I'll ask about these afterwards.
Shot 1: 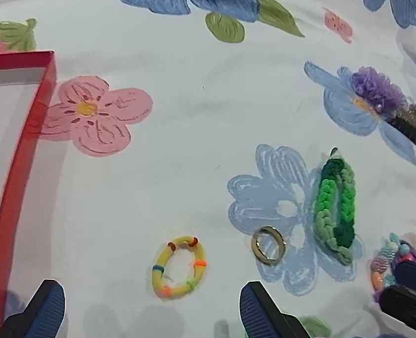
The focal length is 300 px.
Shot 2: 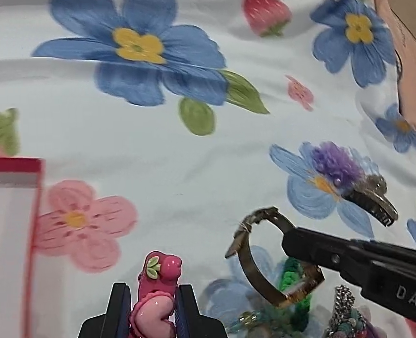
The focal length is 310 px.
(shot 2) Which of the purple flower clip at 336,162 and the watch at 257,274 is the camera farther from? the purple flower clip
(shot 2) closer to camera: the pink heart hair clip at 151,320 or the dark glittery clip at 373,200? the pink heart hair clip
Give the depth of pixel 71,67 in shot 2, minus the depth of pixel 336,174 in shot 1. 8.4 centimetres
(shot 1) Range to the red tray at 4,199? 11.7 centimetres
